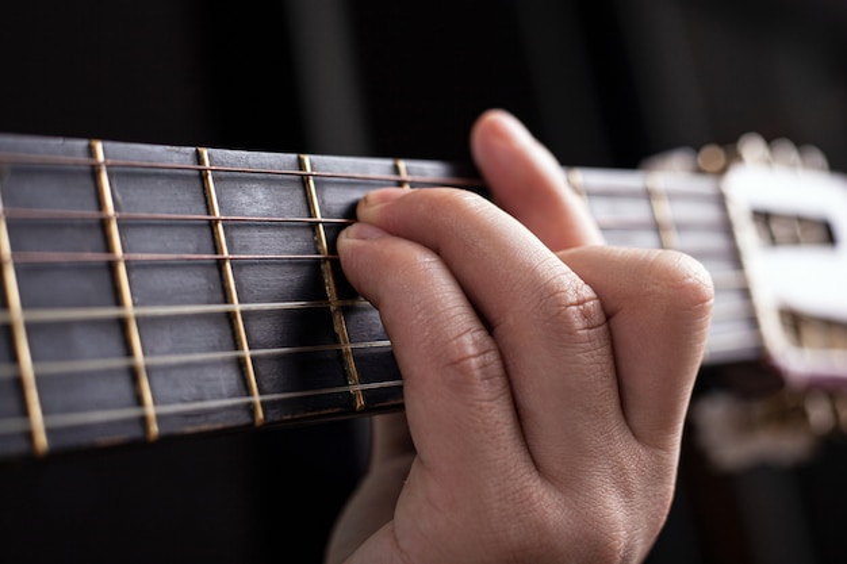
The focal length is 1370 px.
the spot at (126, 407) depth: 24 cm.
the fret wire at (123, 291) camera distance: 24 cm.
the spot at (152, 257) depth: 25 cm.
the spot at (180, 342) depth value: 25 cm.
